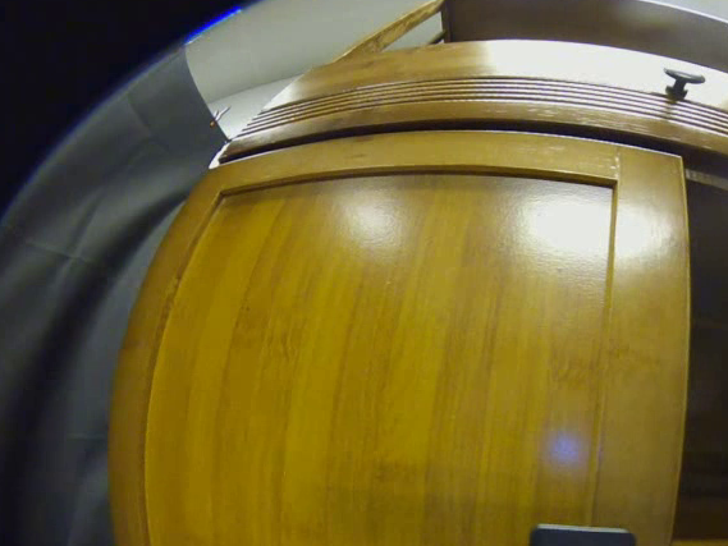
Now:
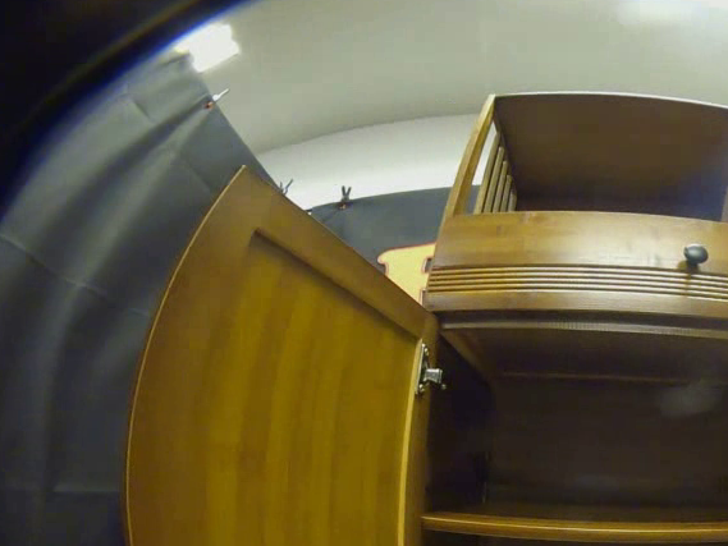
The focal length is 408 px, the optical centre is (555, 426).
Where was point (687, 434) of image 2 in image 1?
hidden
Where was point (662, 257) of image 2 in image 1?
[625, 77]
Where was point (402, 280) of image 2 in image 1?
hidden
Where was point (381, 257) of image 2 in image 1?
hidden
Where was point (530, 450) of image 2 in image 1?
hidden
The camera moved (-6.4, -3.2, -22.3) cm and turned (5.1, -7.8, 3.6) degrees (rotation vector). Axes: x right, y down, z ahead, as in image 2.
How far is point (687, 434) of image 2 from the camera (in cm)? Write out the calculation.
In image 1: hidden, so can't triangulate
Estimated depth ≈ 72.8 cm
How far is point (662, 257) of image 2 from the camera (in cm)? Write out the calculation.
In image 1: (625, 77)
Lens distortion: too large to triangulate
Estimated depth ≈ 40.5 cm
